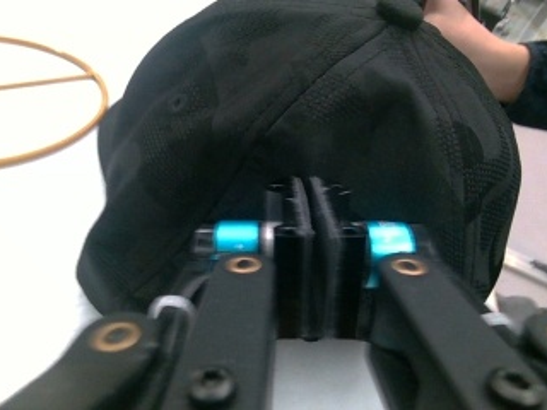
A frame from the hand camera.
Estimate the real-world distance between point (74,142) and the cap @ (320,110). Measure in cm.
19.2
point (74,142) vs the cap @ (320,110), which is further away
point (74,142)
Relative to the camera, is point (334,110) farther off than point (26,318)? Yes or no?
No.
